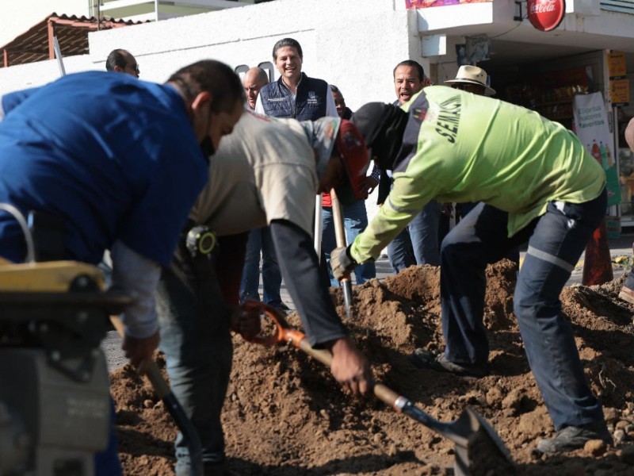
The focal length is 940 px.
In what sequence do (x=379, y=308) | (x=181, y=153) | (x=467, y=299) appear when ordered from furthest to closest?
(x=379, y=308) → (x=467, y=299) → (x=181, y=153)

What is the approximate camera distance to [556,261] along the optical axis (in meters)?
4.66

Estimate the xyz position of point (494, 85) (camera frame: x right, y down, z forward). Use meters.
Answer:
(3.41, -2.92, 17.98)

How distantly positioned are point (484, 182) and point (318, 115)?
11.7 feet

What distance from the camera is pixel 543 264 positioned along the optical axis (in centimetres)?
466

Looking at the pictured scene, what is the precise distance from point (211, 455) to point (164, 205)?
61.4 inches

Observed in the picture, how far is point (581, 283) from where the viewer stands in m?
10.0

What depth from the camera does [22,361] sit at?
8.18 ft

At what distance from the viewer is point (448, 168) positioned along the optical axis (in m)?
4.54

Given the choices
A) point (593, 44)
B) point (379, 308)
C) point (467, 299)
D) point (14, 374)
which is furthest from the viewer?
point (593, 44)

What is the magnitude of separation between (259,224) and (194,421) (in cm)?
90

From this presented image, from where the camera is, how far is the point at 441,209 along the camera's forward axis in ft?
28.6

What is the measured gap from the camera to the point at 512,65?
56.1 ft

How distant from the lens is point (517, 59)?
652 inches

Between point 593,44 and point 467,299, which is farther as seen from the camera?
point 593,44

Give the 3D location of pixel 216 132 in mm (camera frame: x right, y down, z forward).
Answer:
(-358, -375, 3354)

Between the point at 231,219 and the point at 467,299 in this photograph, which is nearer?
the point at 231,219

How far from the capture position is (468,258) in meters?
5.34

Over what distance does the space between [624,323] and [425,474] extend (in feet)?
12.0

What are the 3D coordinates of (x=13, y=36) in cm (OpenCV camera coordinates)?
(-850, -564, 2625)

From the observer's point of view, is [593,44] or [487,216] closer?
[487,216]

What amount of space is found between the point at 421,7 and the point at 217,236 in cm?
916

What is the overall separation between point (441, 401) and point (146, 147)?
117 inches
